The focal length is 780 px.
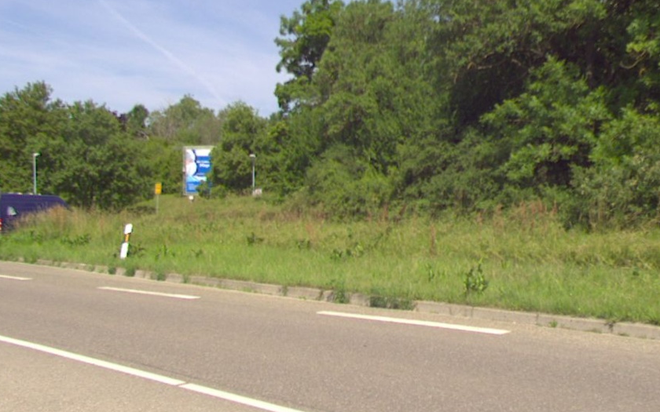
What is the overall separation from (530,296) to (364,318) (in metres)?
2.24

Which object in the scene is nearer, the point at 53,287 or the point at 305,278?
the point at 305,278

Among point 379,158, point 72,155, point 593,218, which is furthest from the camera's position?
point 72,155

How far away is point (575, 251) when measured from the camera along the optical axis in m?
12.8

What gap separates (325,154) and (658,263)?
1975cm

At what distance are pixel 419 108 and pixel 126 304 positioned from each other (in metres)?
17.0

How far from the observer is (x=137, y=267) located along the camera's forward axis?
57.8 feet

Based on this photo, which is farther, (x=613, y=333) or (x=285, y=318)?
(x=285, y=318)

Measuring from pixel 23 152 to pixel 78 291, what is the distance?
61.9 m

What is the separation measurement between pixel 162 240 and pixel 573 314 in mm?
15994

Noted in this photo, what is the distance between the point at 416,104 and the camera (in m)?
29.1

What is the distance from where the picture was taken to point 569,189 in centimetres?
2060

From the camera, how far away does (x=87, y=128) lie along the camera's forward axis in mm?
69987

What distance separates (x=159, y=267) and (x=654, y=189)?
1099cm

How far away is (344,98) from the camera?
30.6m

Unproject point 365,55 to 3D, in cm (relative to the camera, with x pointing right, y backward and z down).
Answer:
(156, -3320, -622)

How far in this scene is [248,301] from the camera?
1276 cm

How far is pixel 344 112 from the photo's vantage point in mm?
30754

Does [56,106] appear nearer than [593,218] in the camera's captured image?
No

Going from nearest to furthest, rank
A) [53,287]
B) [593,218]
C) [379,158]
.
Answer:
[53,287], [593,218], [379,158]

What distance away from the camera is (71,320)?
11.0 meters

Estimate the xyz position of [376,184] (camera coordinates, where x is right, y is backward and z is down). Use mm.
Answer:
(1558, -25446, -685)

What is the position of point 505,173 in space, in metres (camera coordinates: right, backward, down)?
(4.85, -21.39, -0.89)
